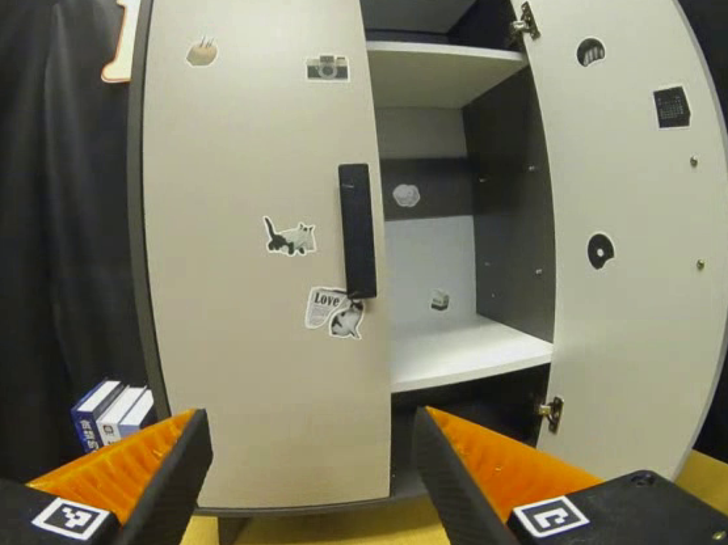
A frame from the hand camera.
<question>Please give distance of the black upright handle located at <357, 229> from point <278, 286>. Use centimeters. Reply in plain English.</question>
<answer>That's roughly 10.3cm.</answer>
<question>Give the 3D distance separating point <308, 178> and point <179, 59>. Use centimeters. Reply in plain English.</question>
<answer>20.8cm</answer>
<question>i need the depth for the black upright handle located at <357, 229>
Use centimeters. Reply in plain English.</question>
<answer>Looks like 39.2cm.</answer>
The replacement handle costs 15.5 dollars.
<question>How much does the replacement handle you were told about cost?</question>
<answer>15.5 dollars</answer>
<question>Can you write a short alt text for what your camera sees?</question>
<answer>A robot gripper with orange fingers faces a sticker-decorated cabinet with its right door open.</answer>
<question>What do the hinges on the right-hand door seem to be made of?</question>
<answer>Metal</answer>
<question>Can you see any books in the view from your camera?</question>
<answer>Yes, at the lower left.</answer>
